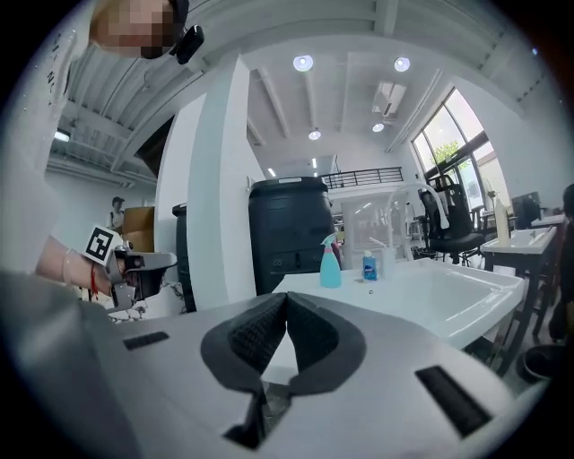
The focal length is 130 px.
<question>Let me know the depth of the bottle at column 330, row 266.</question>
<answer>0.478 metres</answer>
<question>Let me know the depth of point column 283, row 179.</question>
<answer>0.728 metres</answer>
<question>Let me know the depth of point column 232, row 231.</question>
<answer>0.569 metres</answer>
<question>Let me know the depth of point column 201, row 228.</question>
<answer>0.513 metres</answer>
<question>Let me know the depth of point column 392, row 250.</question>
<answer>0.436 metres</answer>
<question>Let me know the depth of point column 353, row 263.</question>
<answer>0.828 metres</answer>
